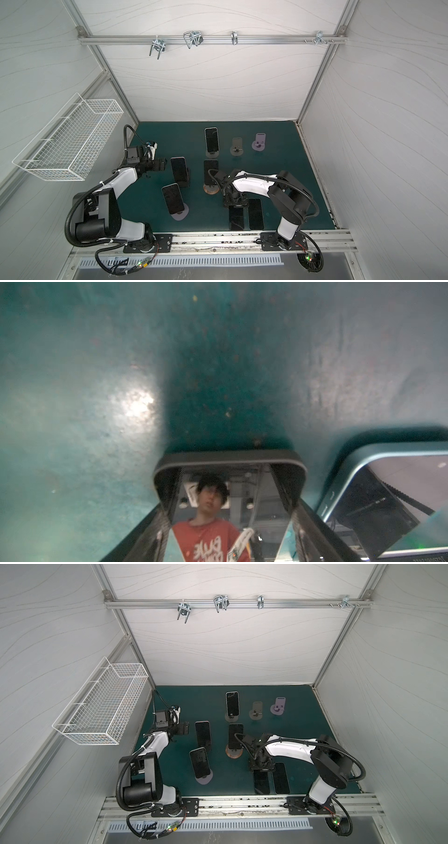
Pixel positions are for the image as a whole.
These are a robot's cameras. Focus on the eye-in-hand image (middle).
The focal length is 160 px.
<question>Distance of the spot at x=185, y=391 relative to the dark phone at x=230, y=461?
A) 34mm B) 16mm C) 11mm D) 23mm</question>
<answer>A) 34mm</answer>
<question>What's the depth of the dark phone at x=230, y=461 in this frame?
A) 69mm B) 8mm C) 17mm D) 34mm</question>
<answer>A) 69mm</answer>
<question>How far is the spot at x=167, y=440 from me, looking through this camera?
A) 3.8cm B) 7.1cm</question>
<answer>B) 7.1cm</answer>
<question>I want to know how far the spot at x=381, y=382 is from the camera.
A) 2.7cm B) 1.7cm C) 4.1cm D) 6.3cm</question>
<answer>D) 6.3cm</answer>
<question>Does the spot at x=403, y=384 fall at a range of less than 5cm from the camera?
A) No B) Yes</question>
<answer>A) No</answer>
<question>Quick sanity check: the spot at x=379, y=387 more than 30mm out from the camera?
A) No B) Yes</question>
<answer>B) Yes</answer>
